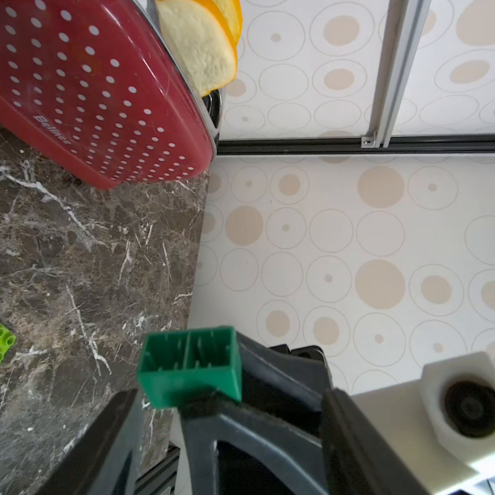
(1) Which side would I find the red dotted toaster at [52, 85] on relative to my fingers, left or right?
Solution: Left
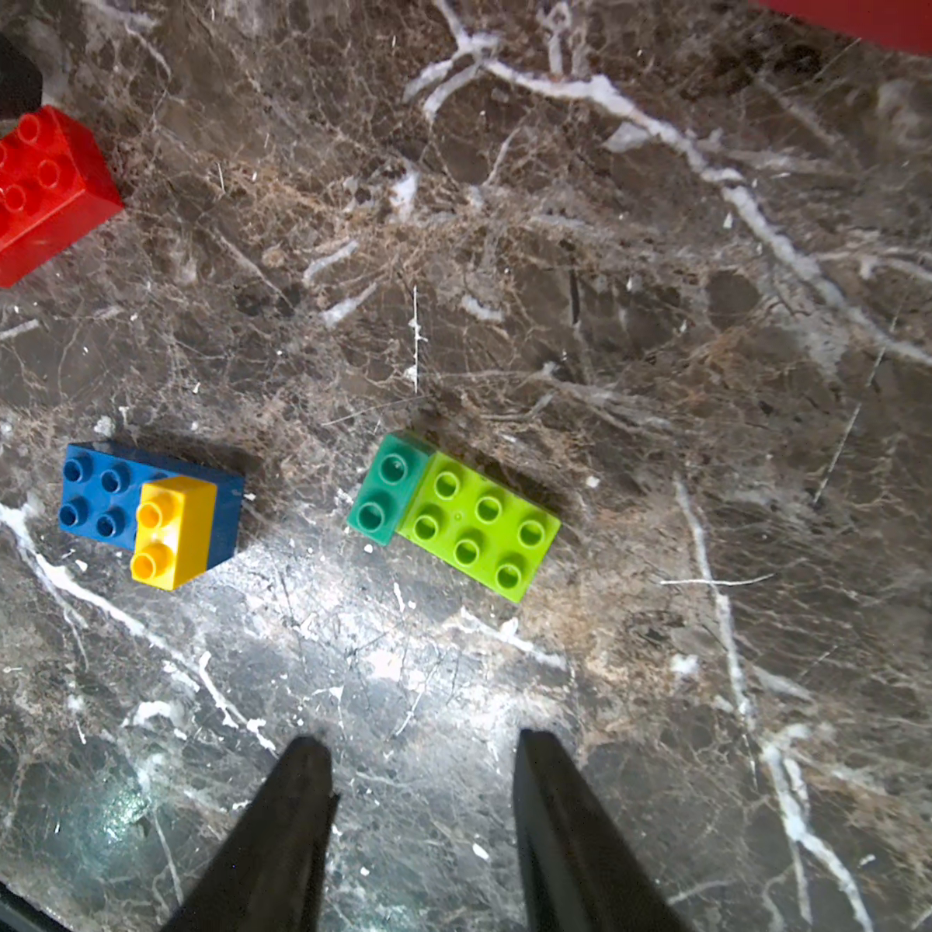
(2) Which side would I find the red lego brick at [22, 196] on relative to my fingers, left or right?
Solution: Left
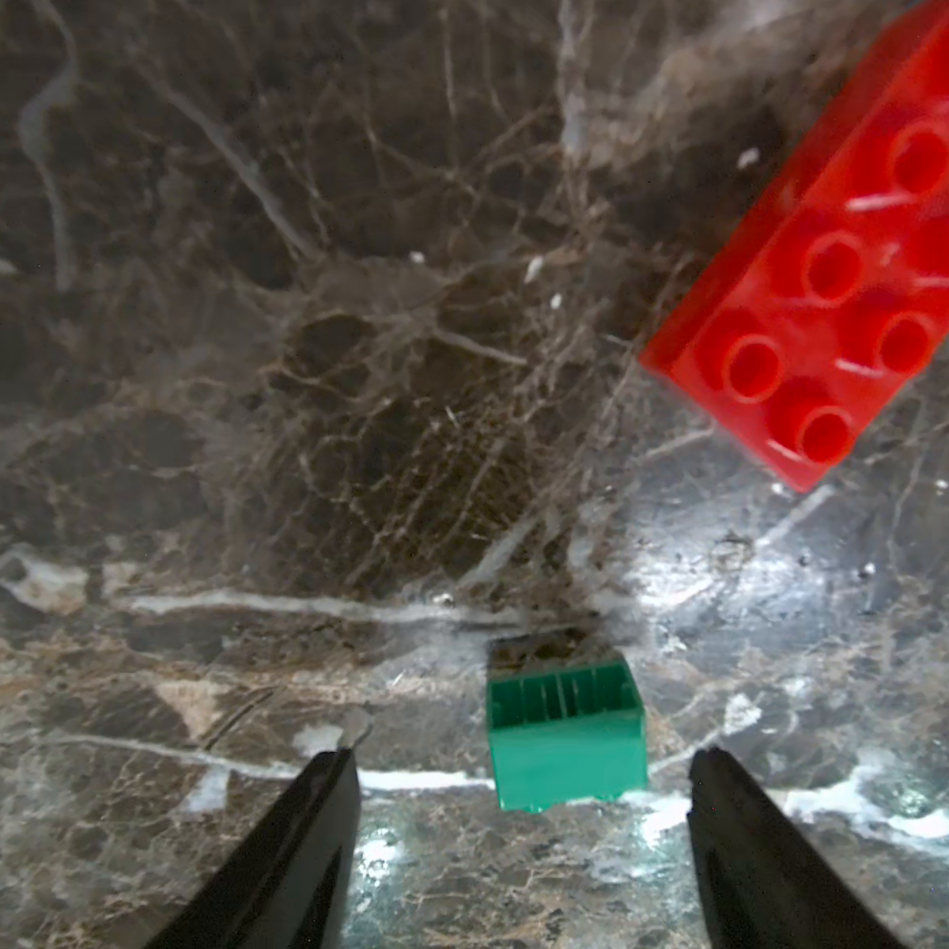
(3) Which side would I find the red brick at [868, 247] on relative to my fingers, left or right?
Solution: Right
